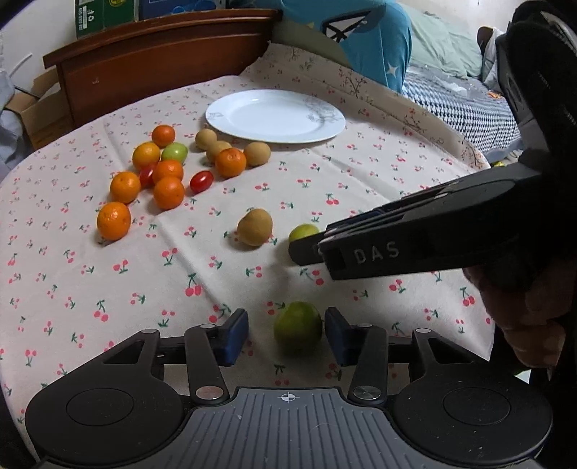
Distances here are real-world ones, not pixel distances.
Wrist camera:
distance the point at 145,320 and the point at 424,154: 0.408 metres.
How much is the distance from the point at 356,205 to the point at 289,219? 0.072 metres.
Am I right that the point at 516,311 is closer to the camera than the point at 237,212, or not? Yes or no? Yes.
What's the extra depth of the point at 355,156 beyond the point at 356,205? 0.066 metres.
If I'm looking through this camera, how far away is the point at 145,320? 0.166 metres.
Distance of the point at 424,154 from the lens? 0.354 metres.
